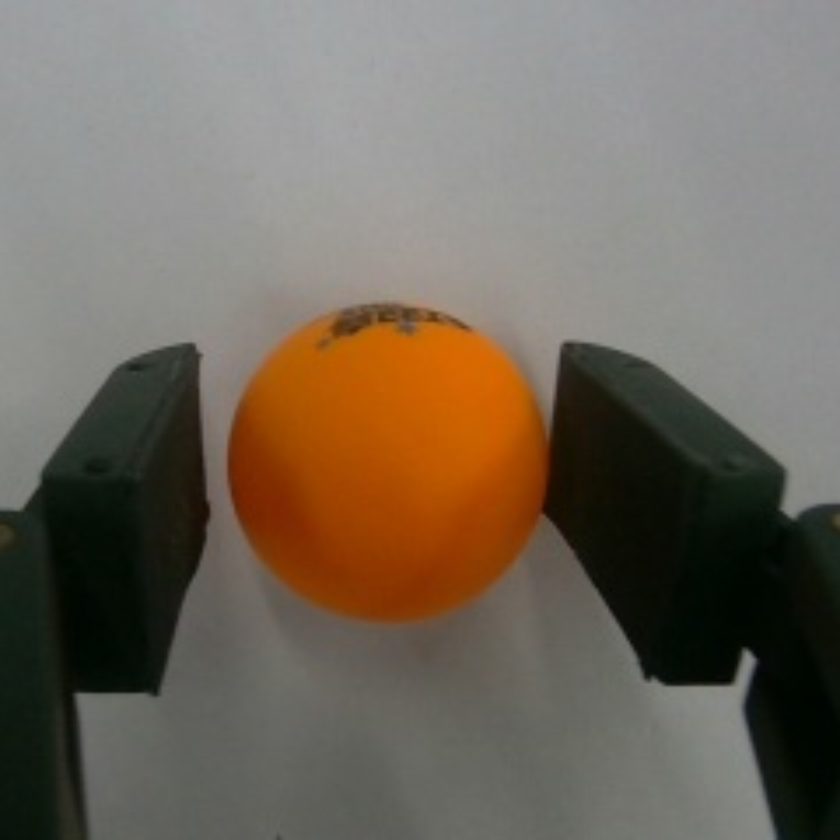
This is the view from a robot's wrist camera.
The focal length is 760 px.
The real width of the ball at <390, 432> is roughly 3.7 centimeters.
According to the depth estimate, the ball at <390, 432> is 8.2 centimeters from the camera.
